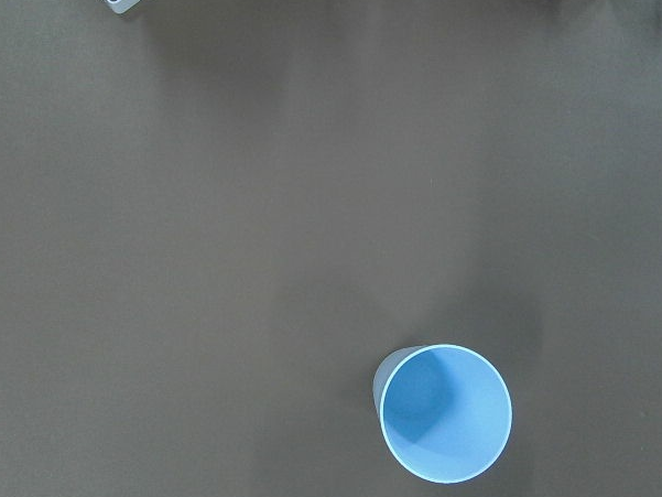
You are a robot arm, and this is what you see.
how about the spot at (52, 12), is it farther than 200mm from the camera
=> Yes
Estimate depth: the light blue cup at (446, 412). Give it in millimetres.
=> ~362mm
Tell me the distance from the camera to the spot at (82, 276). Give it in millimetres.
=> ~359mm
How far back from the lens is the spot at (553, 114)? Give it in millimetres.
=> ~402mm
